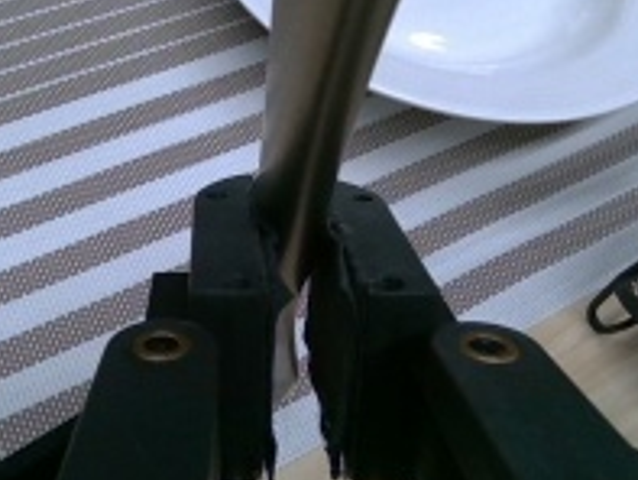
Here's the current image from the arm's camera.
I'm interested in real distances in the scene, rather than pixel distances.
- How far from point (425, 14) is point (76, 92)? Reply in plain English.
- Around 15.0cm, point to point.
- How much distance separates the camera from point (545, 335)? Reply in plain English.
- It's about 24.5cm away.
- How far is point (438, 218) located from point (429, 368)? Reply in plain English.
- I'd say 18.9cm.
- Please give distance of point (545, 335) from point (487, 241). Reply in plain English.
- They're about 3.7cm apart.
- Tell me how far into the scene point (425, 14) sits, measured from the camera. Reply in plain English.
- Depth: 30.2cm.
